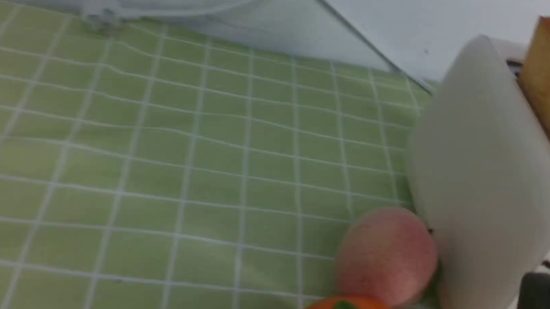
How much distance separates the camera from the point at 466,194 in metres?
0.456

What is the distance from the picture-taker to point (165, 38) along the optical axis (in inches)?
27.26

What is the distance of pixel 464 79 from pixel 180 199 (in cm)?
25.5

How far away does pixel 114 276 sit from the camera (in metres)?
0.438

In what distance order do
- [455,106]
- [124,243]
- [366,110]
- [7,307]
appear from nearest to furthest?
[7,307] → [124,243] → [455,106] → [366,110]

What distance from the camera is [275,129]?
614 millimetres

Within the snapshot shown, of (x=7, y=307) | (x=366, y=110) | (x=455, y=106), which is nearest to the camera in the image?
(x=7, y=307)

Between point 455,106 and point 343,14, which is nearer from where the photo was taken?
point 455,106

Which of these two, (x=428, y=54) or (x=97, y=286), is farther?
(x=428, y=54)

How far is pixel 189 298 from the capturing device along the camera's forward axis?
43.7 centimetres

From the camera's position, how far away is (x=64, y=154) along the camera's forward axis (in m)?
0.516

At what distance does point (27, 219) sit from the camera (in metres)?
0.458

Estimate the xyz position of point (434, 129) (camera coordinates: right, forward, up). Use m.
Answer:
(0.141, 0.532, 0.023)

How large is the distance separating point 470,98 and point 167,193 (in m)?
0.258

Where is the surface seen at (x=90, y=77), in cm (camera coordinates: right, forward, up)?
(-17.5, 60.2, 7.3)

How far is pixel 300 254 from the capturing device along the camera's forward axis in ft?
1.615

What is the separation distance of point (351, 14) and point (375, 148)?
0.172 m

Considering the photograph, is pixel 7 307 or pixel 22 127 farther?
pixel 22 127

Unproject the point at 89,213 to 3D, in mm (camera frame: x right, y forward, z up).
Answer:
(-139, 475, -45)

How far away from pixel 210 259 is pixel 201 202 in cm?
6.0

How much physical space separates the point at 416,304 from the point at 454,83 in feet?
0.623

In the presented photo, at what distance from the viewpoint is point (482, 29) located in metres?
0.714

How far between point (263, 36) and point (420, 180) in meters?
0.285
